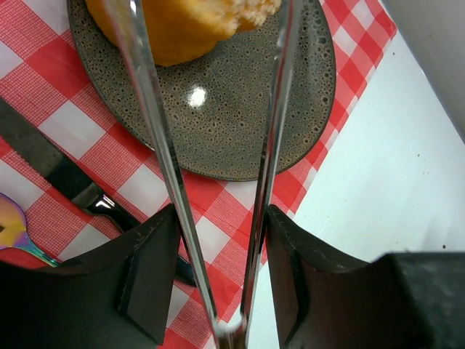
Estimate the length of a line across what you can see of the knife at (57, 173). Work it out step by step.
True size ~ 1.9 cm
Endpoints: (50, 182), (70, 160)
Size in pixels = sqrt((70 - 50)**2 + (182 - 160)**2) = 30 px
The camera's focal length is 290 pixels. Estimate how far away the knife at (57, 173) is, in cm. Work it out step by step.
Depth = focal length * true size / size in pixels = 290 * 1.9 / 30 = 18.4 cm
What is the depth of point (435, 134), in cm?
44.6
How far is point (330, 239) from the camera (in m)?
0.31
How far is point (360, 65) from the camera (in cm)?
34.7
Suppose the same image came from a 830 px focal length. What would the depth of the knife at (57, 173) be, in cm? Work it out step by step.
Depth = focal length * true size / size in pixels = 830 * 1.9 / 30 = 52.6 cm
